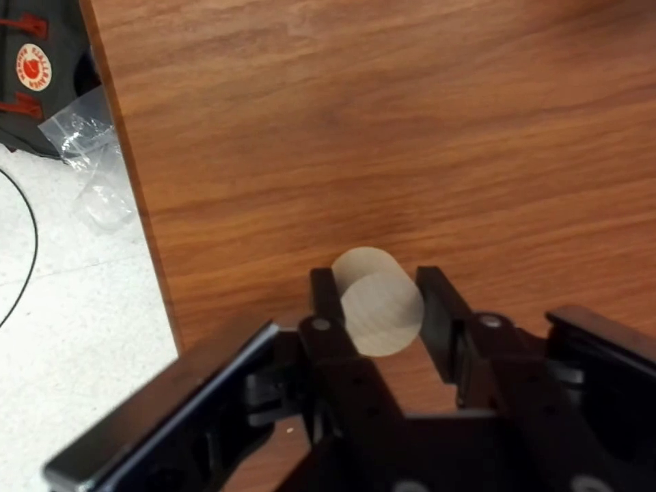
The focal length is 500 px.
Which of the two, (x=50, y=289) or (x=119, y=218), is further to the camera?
(x=50, y=289)

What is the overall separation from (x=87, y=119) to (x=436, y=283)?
71.9cm

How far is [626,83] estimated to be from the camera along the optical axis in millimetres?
189

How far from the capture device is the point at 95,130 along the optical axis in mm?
729

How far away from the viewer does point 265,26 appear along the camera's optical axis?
0.179 metres

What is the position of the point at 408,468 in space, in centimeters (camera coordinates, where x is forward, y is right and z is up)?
(7.5, 1.2, -3.3)

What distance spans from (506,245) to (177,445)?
0.489ft

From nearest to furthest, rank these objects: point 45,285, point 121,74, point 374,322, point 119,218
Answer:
1. point 374,322
2. point 121,74
3. point 119,218
4. point 45,285

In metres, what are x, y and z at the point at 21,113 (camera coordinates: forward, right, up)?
(0.744, -0.471, 0.203)

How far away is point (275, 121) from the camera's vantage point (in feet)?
0.603

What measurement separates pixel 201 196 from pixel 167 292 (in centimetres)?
4.0

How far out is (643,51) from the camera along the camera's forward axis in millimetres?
187

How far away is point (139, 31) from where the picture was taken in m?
0.176

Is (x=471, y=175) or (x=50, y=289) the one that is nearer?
(x=471, y=175)

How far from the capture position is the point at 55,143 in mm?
738

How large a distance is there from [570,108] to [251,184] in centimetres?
12.0

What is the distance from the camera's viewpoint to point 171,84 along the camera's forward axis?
0.589 feet

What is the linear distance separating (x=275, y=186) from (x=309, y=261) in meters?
0.031

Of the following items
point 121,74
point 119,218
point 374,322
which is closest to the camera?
point 374,322

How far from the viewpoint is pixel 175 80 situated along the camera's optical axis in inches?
7.07

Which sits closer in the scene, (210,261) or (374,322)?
(374,322)

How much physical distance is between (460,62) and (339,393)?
0.453 feet

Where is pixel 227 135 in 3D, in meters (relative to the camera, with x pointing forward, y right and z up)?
(0.183, -0.037, 0.041)
